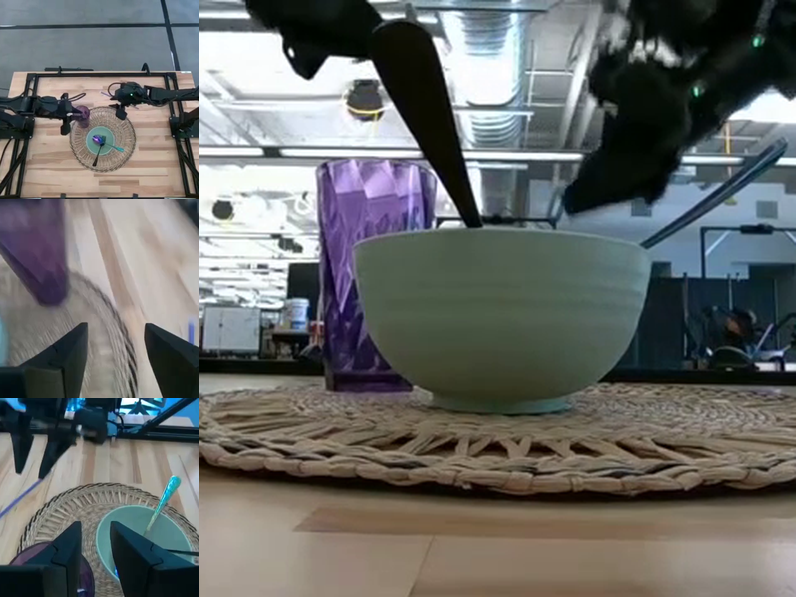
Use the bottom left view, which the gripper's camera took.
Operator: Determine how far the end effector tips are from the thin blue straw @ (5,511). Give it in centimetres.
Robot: 38.1 cm away.
